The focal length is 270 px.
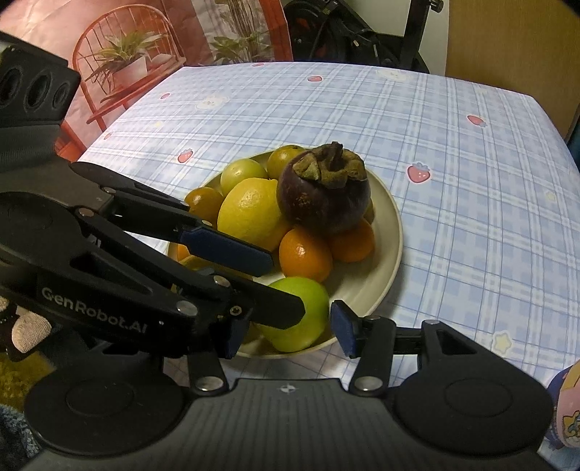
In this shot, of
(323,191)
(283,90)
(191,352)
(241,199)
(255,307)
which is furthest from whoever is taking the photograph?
(283,90)

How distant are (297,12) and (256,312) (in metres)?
1.34

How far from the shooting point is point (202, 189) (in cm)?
21.7

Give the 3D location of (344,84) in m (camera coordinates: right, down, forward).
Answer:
(0.090, -0.233, 0.360)

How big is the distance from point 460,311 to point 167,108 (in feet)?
1.79

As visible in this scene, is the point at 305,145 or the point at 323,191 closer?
the point at 323,191

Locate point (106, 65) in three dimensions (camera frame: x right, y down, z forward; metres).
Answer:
(-0.620, -0.597, 0.645)

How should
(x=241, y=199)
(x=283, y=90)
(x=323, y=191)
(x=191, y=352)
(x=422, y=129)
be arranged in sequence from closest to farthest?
(x=191, y=352) < (x=323, y=191) < (x=241, y=199) < (x=422, y=129) < (x=283, y=90)

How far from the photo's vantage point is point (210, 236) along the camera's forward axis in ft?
0.46

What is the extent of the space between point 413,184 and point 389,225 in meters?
0.08

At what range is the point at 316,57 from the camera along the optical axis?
1.08m

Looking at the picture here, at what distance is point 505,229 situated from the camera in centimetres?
18.1

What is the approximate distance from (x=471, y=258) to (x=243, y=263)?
173 mm

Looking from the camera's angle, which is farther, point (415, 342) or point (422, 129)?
point (422, 129)

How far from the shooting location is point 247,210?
18.0cm

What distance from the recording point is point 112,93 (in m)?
0.73

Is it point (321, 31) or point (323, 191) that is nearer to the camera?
point (323, 191)

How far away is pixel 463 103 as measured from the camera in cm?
29.2

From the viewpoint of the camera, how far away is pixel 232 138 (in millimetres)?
326

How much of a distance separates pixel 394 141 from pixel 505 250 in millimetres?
163

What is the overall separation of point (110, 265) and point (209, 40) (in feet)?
3.64

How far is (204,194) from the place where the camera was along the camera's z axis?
213mm

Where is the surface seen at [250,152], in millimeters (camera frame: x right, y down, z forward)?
(-40, -98, 301)
